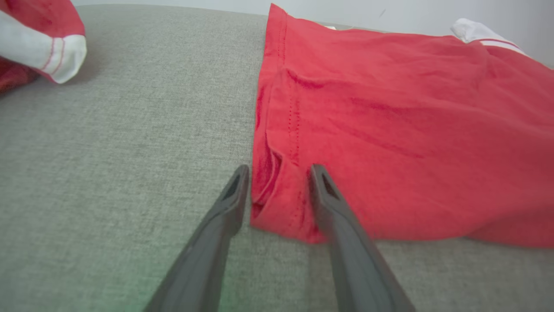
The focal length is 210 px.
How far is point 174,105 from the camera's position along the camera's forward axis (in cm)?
13.2

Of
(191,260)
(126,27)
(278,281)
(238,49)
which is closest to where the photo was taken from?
(191,260)

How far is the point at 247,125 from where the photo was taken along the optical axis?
0.128 m

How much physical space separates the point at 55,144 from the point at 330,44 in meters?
0.224

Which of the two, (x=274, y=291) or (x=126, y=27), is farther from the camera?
(x=126, y=27)

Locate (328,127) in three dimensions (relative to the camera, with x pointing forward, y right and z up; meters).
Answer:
(0.133, 0.033, 0.025)

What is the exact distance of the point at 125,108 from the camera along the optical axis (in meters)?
0.128

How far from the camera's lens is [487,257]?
0.096 meters

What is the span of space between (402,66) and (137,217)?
0.765 feet

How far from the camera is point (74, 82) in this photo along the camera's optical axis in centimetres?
13.9

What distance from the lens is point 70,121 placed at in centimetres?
11.9

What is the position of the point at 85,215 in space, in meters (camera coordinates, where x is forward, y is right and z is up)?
(0.091, -0.086, -0.022)

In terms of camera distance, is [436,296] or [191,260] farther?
[436,296]

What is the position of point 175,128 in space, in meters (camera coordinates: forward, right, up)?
(0.122, -0.058, 0.022)

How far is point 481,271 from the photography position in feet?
0.304

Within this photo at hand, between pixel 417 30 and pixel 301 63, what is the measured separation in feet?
1.540

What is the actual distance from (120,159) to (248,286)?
90 millimetres

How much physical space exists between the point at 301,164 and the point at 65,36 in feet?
0.558

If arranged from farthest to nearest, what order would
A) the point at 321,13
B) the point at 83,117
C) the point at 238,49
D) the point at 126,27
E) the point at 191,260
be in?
the point at 321,13
the point at 126,27
the point at 238,49
the point at 83,117
the point at 191,260

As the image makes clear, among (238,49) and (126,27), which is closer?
(238,49)

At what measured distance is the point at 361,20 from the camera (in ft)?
1.459

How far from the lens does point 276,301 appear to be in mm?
81

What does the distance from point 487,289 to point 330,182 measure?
0.088 meters
